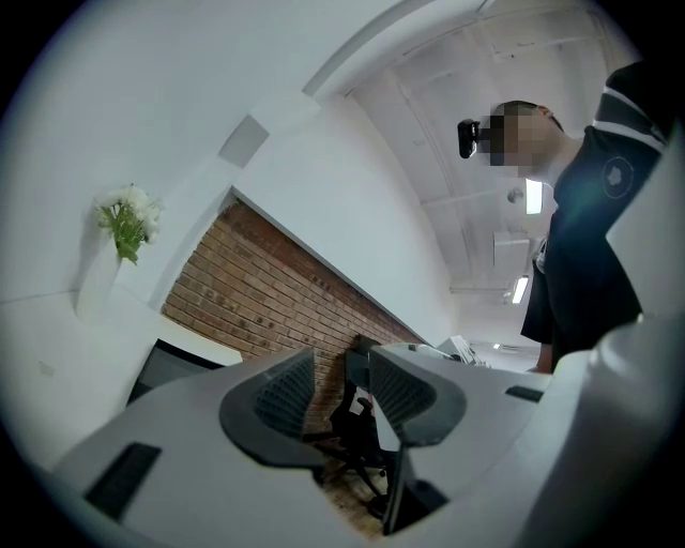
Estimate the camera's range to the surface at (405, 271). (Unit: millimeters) That's 1707 millimetres.
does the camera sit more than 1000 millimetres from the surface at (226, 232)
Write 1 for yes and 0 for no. 0
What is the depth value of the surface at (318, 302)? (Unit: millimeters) 1124 millimetres.
